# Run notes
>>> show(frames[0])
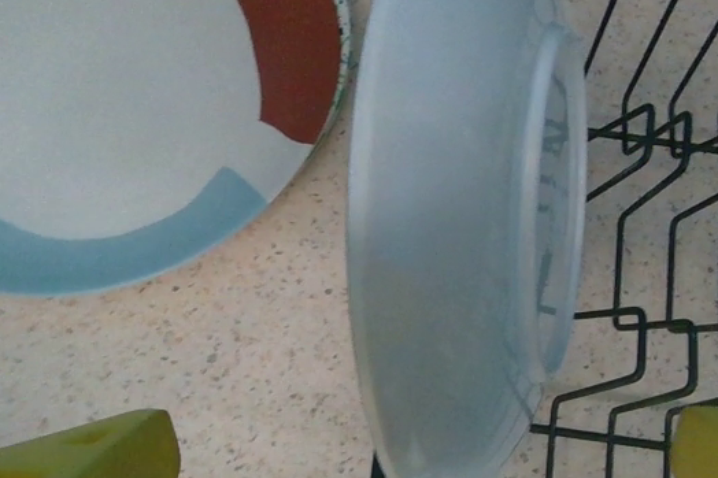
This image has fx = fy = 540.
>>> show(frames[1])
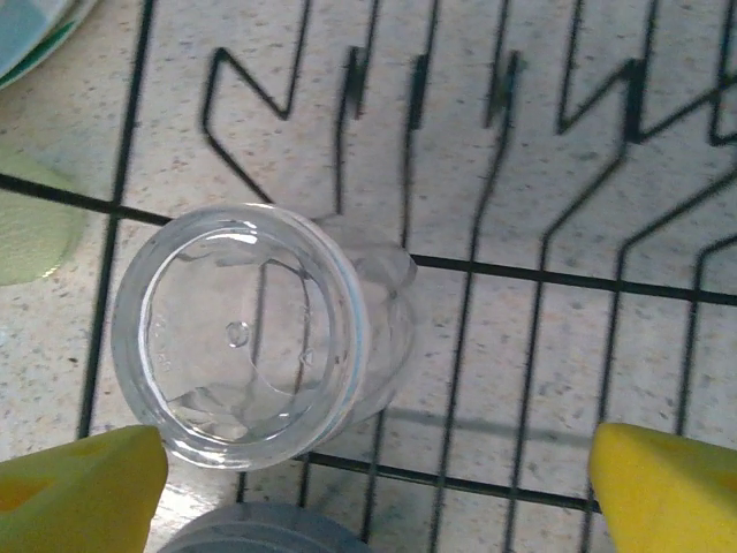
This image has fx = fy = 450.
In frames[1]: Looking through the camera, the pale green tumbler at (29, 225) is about 18.3 cm away.
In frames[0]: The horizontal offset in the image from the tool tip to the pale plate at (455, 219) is 0.6 cm right.
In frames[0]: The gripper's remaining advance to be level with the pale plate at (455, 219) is 3.1 cm.
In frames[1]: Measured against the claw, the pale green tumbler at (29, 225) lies left.
